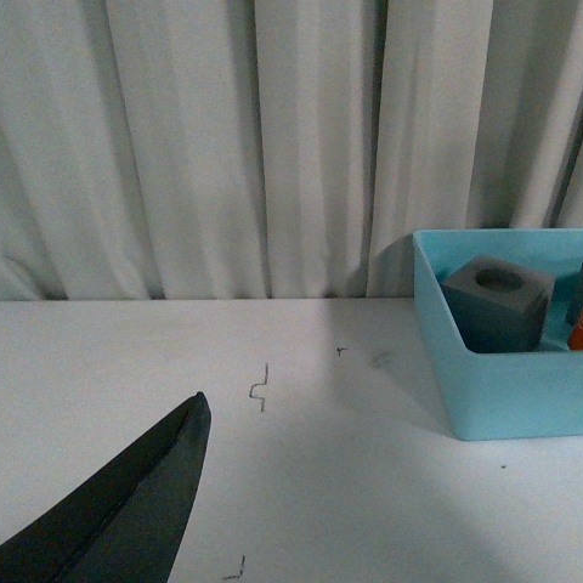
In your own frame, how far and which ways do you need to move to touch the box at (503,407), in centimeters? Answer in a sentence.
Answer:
The box at (503,407) is 11.6 cm right, 21.0 cm down and 22.6 cm forward.
